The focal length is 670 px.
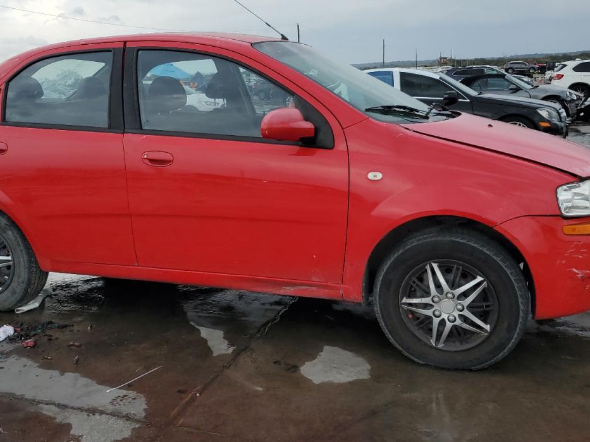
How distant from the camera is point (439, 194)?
3335 millimetres

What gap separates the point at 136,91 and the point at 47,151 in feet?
2.22

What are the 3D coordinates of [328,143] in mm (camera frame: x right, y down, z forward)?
(175, -406, 3511)

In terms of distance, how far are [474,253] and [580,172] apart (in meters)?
0.66

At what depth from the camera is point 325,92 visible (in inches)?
143

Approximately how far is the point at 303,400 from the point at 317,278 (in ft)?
2.23

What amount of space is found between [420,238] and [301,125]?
32.8 inches

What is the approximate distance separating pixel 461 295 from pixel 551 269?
0.44m

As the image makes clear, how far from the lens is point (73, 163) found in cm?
397

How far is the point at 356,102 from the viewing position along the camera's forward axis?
3.73m

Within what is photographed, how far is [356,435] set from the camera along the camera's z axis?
9.75 ft

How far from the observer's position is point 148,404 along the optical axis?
326cm

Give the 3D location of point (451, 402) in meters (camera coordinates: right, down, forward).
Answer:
(0.74, 0.86, 3.25)

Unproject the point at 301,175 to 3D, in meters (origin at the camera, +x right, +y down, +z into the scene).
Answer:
(0.03, -0.24, 3.52)

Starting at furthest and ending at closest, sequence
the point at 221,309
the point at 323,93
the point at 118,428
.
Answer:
the point at 221,309 > the point at 323,93 > the point at 118,428

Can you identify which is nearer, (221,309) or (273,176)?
(273,176)

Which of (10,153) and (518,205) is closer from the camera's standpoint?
(518,205)

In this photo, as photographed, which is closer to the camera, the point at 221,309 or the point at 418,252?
the point at 418,252

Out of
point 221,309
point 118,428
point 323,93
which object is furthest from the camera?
point 221,309

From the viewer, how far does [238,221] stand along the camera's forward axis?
368 cm

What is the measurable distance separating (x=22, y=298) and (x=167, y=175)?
1.51 metres

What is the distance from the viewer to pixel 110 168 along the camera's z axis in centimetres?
388

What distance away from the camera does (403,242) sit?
3.48 meters
